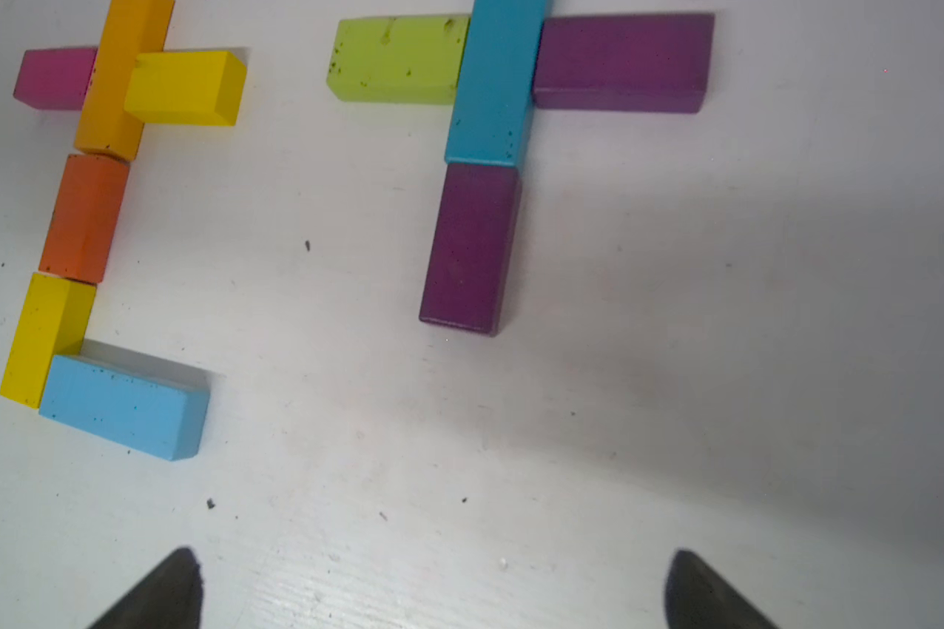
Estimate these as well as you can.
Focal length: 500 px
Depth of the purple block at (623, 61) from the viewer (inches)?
7.1
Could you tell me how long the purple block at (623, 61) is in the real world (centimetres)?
5.8
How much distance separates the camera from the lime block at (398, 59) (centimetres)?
20.8
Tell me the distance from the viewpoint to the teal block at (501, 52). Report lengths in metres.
0.196
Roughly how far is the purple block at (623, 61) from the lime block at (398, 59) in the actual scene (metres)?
0.088
